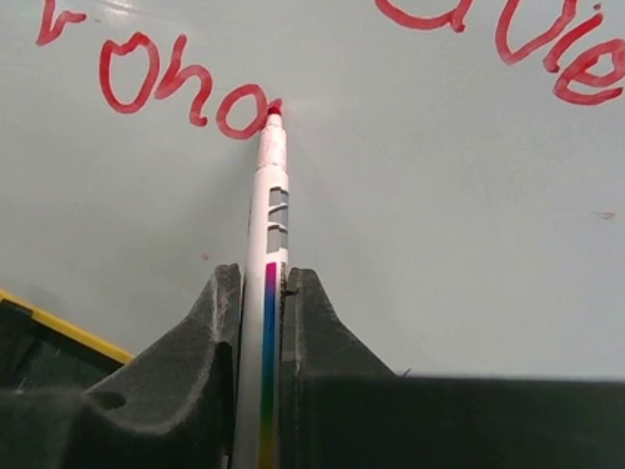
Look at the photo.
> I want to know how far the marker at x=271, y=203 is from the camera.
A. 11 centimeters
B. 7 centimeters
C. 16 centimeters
C
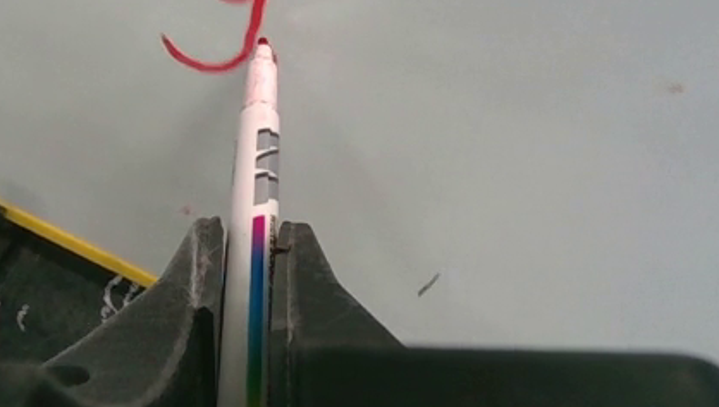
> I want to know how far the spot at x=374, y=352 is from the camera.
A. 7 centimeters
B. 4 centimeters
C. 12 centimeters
B
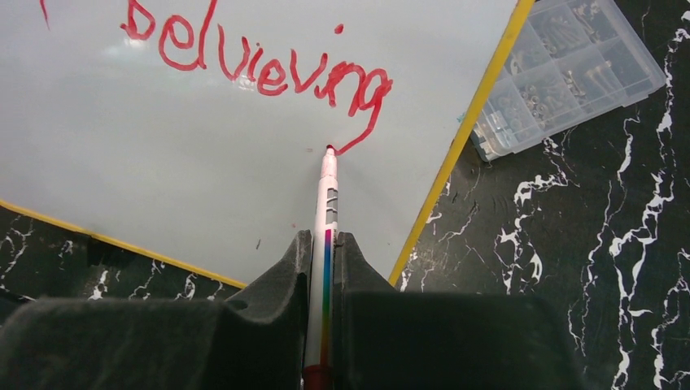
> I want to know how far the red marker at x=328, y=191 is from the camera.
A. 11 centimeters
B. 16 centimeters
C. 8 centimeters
B
